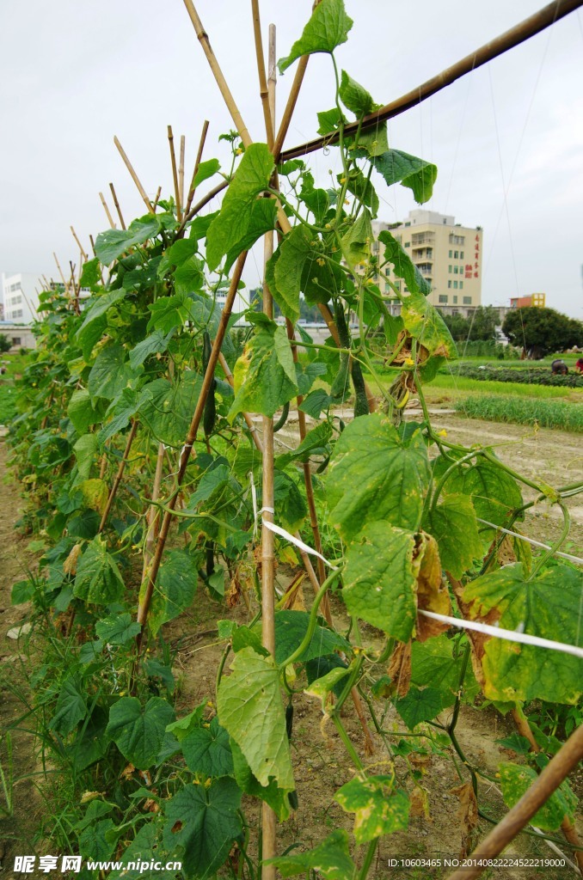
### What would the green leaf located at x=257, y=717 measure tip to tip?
21 cm

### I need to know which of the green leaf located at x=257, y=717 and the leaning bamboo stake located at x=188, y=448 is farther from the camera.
the leaning bamboo stake

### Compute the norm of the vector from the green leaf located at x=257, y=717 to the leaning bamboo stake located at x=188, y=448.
74 cm

